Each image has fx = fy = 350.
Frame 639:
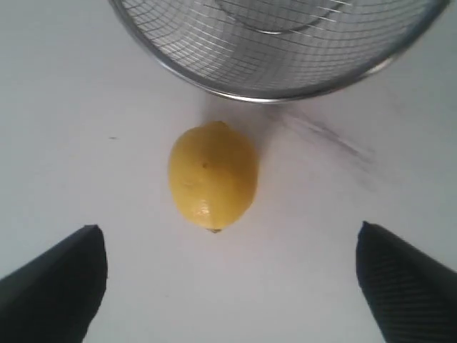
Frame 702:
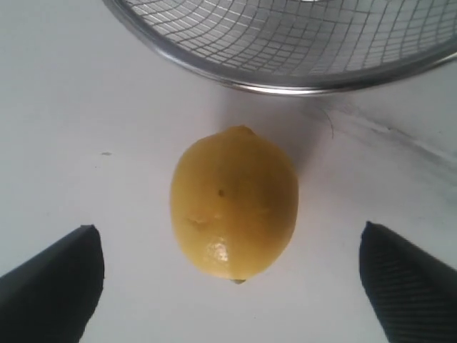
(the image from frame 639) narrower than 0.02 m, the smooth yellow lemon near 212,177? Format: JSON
{"result": false}
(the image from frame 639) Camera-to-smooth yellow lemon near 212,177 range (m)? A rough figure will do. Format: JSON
{"result_m": 0.20}
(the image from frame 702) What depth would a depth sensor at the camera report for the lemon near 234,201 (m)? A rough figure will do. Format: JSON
{"result_m": 0.13}
